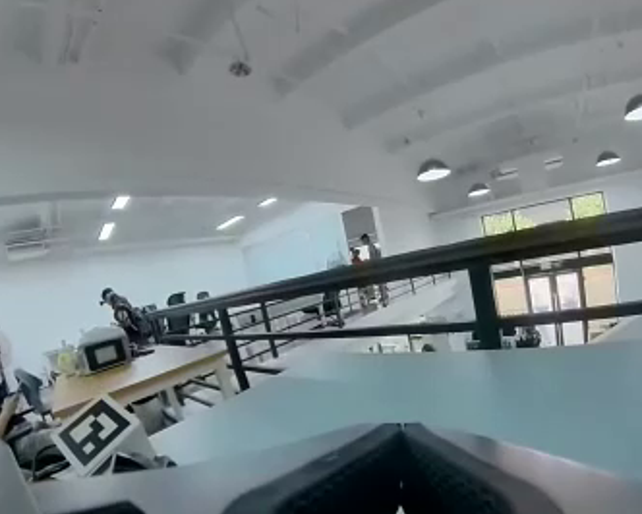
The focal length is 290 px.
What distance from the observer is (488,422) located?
33.6cm

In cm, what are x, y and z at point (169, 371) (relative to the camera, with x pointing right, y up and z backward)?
(-68.1, -47.9, -122.5)

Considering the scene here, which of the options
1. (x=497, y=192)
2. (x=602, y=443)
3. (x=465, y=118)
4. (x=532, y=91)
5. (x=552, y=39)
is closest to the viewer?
(x=602, y=443)

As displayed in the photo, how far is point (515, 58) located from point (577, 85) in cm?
139.7

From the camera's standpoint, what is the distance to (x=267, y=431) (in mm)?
513

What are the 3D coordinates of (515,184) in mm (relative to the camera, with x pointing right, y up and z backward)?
(4263, 1751, -5521)

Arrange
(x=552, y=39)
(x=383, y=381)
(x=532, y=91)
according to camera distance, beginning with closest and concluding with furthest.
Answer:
(x=383, y=381) < (x=552, y=39) < (x=532, y=91)

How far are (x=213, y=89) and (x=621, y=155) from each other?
7.562 meters

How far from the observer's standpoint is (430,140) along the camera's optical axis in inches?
225.15

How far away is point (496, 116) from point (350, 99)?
262.2cm

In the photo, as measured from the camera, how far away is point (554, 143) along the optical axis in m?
4.663

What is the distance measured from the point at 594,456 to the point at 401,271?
2.309 feet

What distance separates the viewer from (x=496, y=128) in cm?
501.9

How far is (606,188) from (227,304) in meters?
7.219

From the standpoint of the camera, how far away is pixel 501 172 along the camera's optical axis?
18.392 feet

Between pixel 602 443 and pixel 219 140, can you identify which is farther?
pixel 219 140

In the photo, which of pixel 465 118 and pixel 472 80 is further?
pixel 465 118

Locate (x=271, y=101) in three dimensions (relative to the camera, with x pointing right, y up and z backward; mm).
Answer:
(-857, 2420, -4482)

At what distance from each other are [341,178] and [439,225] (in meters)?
2.941

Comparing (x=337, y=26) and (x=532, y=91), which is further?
(x=532, y=91)

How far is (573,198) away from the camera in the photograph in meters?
4.770

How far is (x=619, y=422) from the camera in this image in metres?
0.207

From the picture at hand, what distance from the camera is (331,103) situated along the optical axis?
494.0cm
